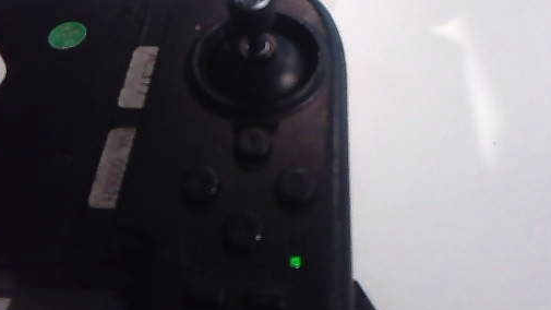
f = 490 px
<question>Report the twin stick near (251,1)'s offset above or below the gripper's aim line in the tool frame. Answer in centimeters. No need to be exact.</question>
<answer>up by 5 centimeters</answer>
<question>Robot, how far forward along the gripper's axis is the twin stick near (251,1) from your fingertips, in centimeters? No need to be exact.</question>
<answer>3 centimeters</answer>
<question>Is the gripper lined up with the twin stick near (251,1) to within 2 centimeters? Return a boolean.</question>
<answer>false</answer>
